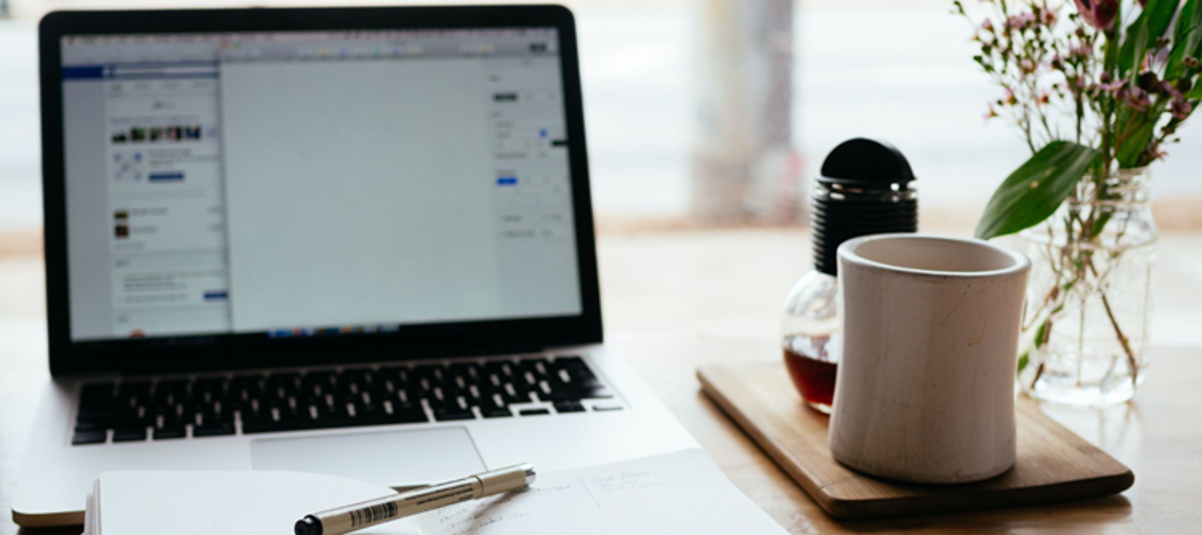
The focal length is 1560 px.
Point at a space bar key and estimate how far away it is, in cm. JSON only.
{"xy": [284, 425], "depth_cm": 77.3}
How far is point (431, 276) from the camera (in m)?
0.879
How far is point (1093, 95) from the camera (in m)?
0.777
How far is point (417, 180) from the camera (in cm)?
88.4
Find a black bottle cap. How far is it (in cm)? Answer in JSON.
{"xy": [861, 197], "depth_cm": 77.3}
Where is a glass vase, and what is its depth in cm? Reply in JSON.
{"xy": [1090, 293], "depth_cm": 81.8}
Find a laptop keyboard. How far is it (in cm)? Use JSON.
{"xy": [337, 399], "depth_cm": 80.6}
